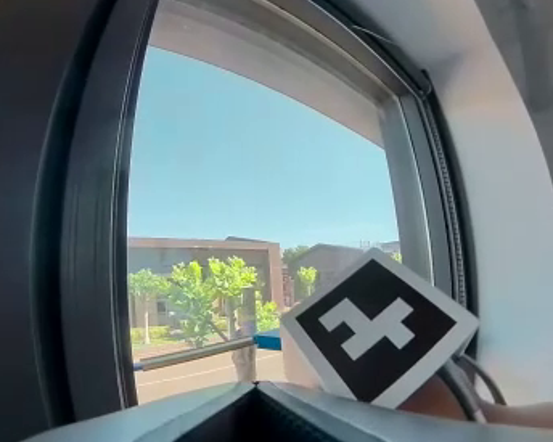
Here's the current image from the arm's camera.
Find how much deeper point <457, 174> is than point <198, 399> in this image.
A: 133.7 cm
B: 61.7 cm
B
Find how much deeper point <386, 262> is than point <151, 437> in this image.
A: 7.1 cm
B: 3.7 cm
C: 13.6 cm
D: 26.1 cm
A
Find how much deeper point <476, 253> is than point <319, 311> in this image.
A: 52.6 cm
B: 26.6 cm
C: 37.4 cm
A
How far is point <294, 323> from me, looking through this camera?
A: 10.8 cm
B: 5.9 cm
A
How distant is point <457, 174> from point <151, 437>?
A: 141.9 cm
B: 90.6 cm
B
